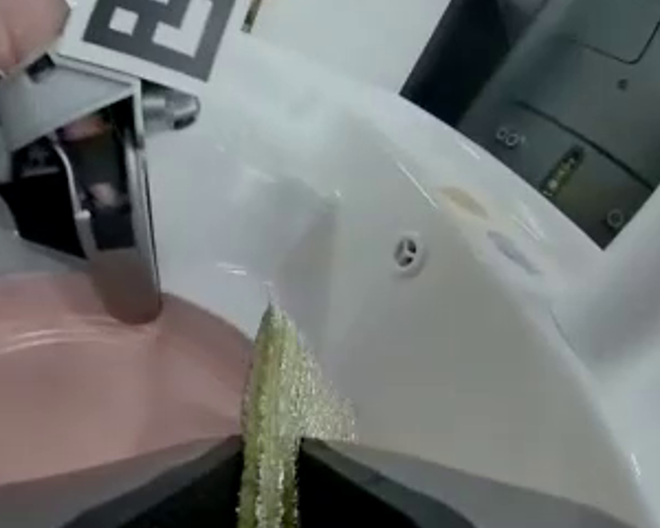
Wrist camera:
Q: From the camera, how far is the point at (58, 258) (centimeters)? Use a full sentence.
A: Along the camera's viewing axis, the point at (58, 258) is 17.1 cm out.
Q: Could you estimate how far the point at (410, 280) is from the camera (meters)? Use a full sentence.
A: The distance between the lens and the point at (410, 280) is 0.189 m.
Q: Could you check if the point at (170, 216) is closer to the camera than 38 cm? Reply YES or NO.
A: YES
